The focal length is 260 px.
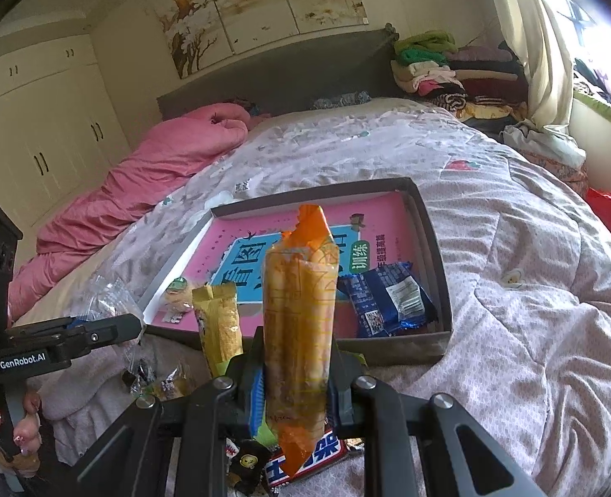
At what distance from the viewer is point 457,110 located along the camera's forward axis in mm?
1149

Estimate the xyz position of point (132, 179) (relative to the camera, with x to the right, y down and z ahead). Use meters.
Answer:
(-0.533, -0.226, 0.647)

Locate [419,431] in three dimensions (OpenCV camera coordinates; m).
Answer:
(0.037, 0.056, 0.059)

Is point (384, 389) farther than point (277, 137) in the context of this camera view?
No

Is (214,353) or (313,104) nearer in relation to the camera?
(214,353)

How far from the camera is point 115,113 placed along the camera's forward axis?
2.041 meters

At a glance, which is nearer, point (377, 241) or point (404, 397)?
point (404, 397)

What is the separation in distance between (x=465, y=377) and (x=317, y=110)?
6.098 ft

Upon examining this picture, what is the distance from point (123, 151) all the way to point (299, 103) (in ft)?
6.703

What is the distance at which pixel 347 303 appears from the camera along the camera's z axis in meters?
0.210

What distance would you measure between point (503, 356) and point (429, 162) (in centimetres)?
38.6

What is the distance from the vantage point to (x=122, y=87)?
1872 millimetres

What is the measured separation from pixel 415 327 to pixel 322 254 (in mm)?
115

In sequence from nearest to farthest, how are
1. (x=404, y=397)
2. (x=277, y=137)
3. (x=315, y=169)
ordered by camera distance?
(x=404, y=397), (x=315, y=169), (x=277, y=137)

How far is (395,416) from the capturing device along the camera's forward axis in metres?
0.059

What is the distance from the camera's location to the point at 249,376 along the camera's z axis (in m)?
0.079

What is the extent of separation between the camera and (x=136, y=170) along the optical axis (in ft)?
2.138

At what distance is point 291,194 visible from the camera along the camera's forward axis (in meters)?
0.355

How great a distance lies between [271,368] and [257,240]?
0.256 metres

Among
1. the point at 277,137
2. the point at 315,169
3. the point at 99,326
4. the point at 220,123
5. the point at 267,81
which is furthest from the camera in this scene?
the point at 267,81

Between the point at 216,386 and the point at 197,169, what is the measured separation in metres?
0.895

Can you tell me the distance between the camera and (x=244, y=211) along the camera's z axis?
1.253 feet

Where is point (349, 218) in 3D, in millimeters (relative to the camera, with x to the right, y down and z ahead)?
(54, -36, 309)
